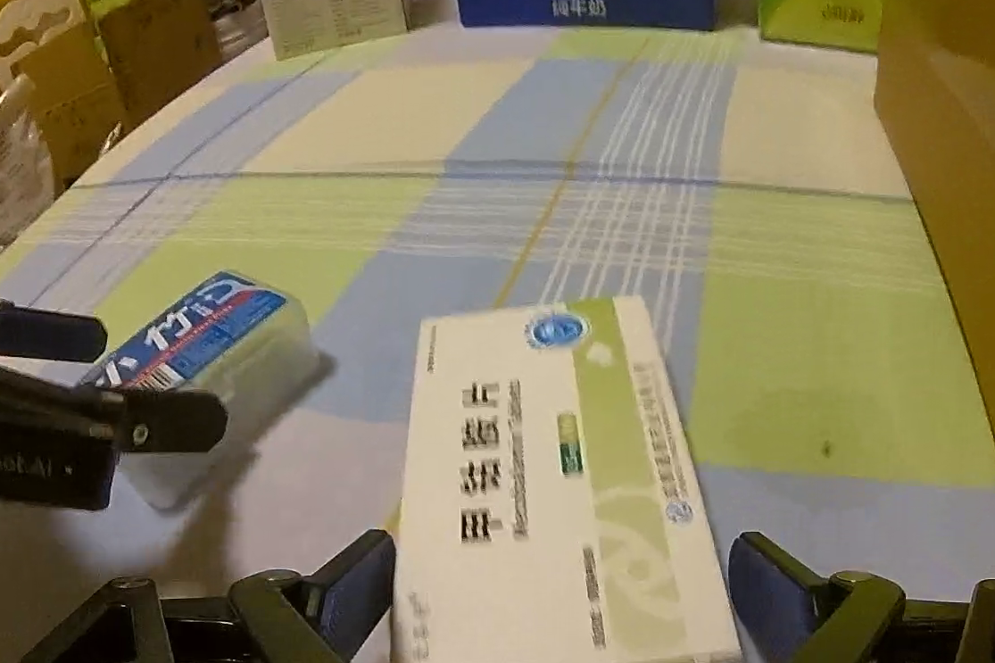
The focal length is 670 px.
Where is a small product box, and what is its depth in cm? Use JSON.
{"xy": [557, 560], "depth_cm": 12.6}
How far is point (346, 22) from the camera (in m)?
0.53
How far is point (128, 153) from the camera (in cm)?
43.7
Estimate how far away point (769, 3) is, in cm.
43.7
